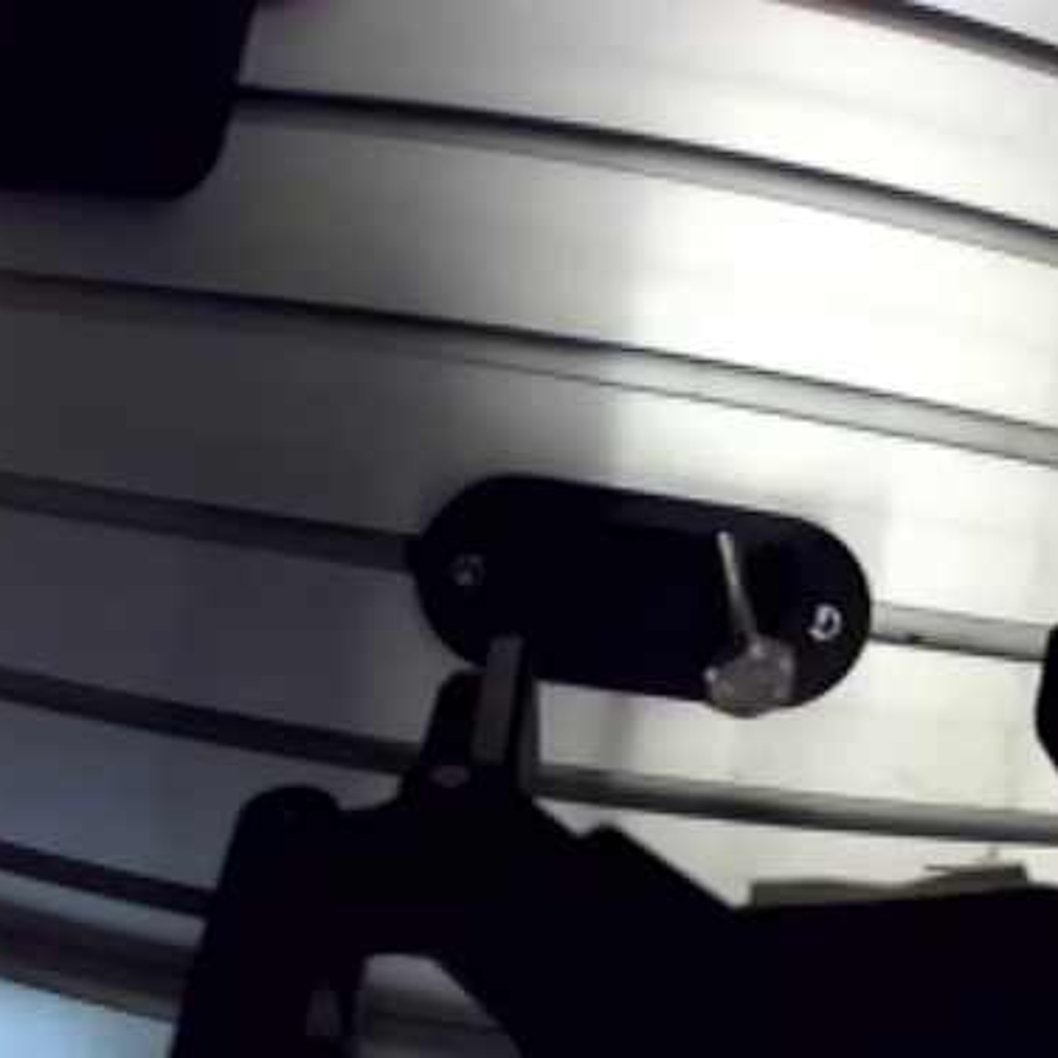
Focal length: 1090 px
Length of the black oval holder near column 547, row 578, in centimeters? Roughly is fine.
Approximately 11 centimeters
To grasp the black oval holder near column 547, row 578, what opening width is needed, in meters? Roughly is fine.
Approximately 0.04 meters
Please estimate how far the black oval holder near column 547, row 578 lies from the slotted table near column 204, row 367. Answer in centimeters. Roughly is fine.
Approximately 9 centimeters
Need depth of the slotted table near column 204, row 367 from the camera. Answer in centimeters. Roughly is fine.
Approximately 24 centimeters
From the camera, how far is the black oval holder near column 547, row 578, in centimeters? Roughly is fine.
Approximately 24 centimeters
